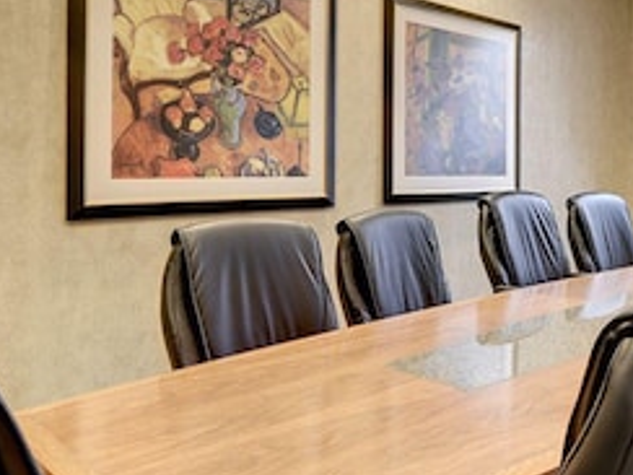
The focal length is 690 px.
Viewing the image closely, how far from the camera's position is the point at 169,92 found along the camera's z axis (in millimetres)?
2942

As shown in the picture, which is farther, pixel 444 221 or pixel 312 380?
pixel 444 221

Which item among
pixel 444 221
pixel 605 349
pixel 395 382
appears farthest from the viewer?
pixel 444 221

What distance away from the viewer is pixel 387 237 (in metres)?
2.55

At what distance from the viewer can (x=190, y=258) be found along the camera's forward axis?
2.08 m

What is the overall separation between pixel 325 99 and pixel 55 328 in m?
1.43

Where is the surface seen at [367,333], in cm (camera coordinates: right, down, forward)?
(17, 27, 211)

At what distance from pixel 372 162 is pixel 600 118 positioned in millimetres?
2282

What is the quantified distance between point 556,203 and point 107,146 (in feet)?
10.0

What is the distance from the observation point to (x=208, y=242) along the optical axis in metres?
2.13

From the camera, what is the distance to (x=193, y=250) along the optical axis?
2.09m

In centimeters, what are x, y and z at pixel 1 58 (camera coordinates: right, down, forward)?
(-101, -63, 264)

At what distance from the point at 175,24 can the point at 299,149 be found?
0.77 meters

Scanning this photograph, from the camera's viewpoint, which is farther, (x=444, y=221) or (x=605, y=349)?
(x=444, y=221)

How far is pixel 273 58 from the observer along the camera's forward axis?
3.19 metres

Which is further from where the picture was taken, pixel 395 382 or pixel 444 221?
pixel 444 221

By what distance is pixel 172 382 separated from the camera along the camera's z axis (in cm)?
177

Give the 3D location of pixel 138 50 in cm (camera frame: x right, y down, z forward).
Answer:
(-65, -74, 286)

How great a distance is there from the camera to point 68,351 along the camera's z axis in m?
2.90

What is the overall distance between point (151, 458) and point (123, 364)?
170 cm

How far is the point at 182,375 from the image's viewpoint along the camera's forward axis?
1.82 metres

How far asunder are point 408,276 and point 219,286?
0.75m

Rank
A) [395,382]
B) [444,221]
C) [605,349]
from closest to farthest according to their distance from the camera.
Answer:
[605,349] → [395,382] → [444,221]
